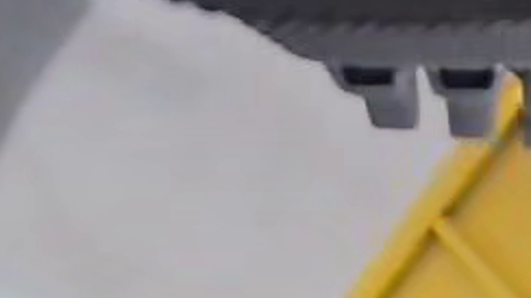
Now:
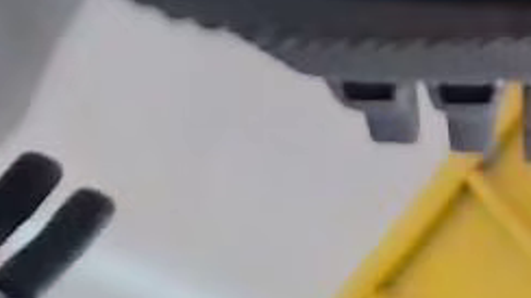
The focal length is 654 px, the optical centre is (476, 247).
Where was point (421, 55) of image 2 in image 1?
on the gripper
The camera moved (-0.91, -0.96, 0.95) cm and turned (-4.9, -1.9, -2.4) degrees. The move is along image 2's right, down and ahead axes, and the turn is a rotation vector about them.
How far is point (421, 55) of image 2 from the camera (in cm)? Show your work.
Match in image 1: it moves with the camera, so can't triangulate
Estimated depth ≈ 6.4 cm
